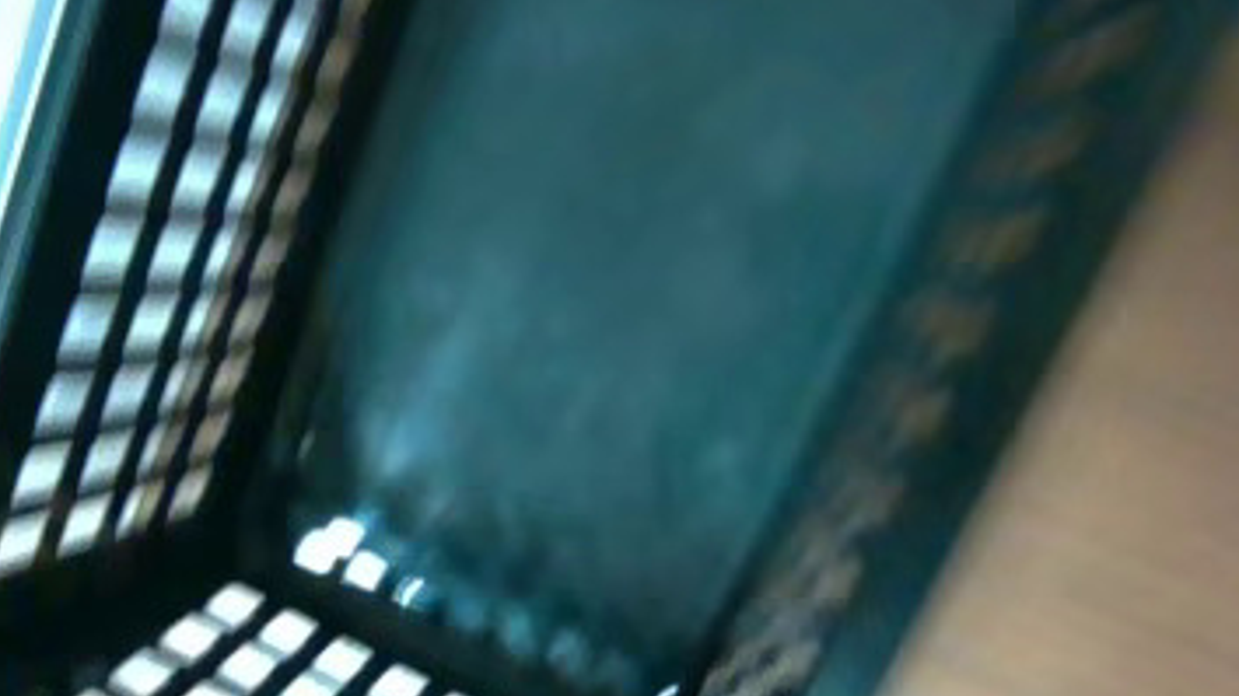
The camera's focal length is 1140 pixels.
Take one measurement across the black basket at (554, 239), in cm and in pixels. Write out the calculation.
Physical size ≈ 12.6 cm
Opposite edges: (60, 27), (961, 516)
Apparent size = √((961 − 60)² + (516 − 27)²) = 1025 px
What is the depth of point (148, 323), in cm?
18.4
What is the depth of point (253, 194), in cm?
19.6
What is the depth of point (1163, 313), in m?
0.201
